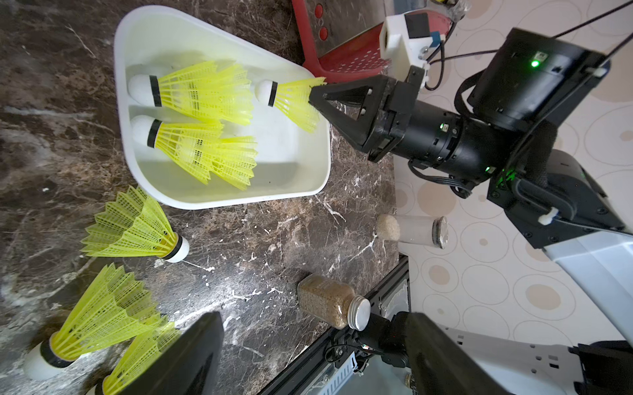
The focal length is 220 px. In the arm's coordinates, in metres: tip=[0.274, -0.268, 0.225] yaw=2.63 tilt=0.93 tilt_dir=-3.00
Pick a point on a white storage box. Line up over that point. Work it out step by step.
White storage box: at (163, 40)
Spot straight below the gripper: (176, 256)
Offset right in the picture ≈ -0.020 m
Offset up in the picture ≈ 0.192 m
Picture right, in the arm's axes = (cos(yaw), sin(yaw)) = (cos(2.63), sin(2.63)) = (-0.872, 0.490)
Picture up, in the arm's axes = (-sin(yaw), cos(yaw)) = (-0.490, -0.872)
Move = offset right · picture right + offset up · picture up = -0.020 · (-0.872, 0.490) + 0.192 · (-0.490, -0.872) = (-0.077, -0.177) m
Goal = tip + move = (0.274, -0.268) + (-0.077, -0.177) = (0.197, -0.445) m
Length of the move = √((-0.077)² + (-0.177)²) = 0.193 m
Lined up to begin with (within 0.02 m)? 0.193 ≥ 0.02, so no
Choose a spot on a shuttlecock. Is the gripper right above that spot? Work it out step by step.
Shuttlecock: at (130, 231)
Spot straight below the gripper: (176, 256)
Offset right in the picture ≈ -0.042 m
Offset up in the picture ≈ 0.029 m
Picture right, in the arm's axes = (cos(yaw), sin(yaw)) = (cos(2.63), sin(2.63)) = (-0.872, 0.490)
Picture up, in the arm's axes = (-sin(yaw), cos(yaw)) = (-0.490, -0.872)
Move = offset right · picture right + offset up · picture up = -0.042 · (-0.872, 0.490) + 0.029 · (-0.490, -0.872) = (0.022, -0.046) m
Goal = tip + move = (0.274, -0.268) + (0.022, -0.046) = (0.296, -0.314) m
Length of the move = √(0.022² + (-0.046)²) = 0.051 m
Lined up (within 0.02 m)? 0.051 ≥ 0.02, so no
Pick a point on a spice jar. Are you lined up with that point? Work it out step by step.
Spice jar: at (328, 298)
Spot straight below the gripper: (176, 256)
Offset right in the picture ≈ 0.190 m
Offset up in the picture ≈ -0.081 m
Picture right, in the arm's axes = (cos(yaw), sin(yaw)) = (cos(2.63), sin(2.63)) = (-0.872, 0.490)
Picture up, in the arm's axes = (-sin(yaw), cos(yaw)) = (-0.490, -0.872)
Move = offset right · picture right + offset up · picture up = 0.190 · (-0.872, 0.490) + (-0.081) · (-0.490, -0.872) = (-0.126, 0.164) m
Goal = tip + move = (0.274, -0.268) + (-0.126, 0.164) = (0.148, -0.104) m
Length of the move = √((-0.126)² + 0.164²) = 0.207 m
Lined up (within 0.02 m)? 0.207 ≥ 0.02, so no
